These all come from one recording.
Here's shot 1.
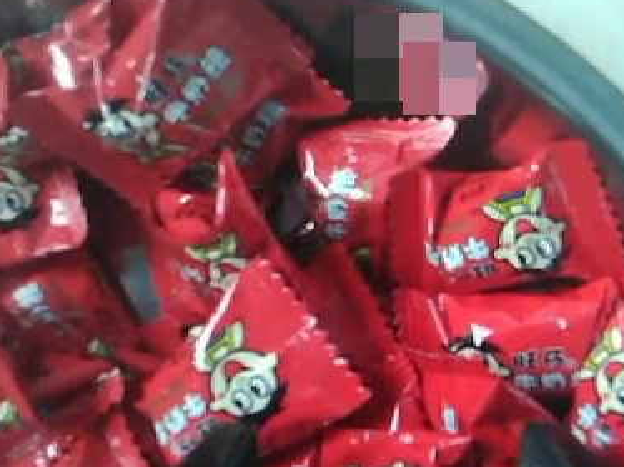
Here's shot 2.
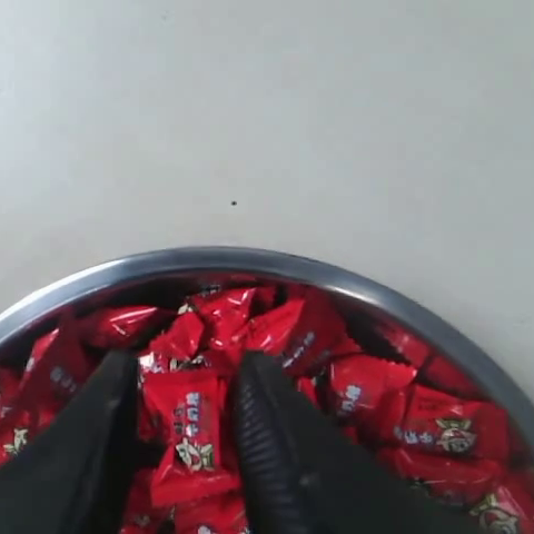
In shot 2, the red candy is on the right.
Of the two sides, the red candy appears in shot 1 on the right.
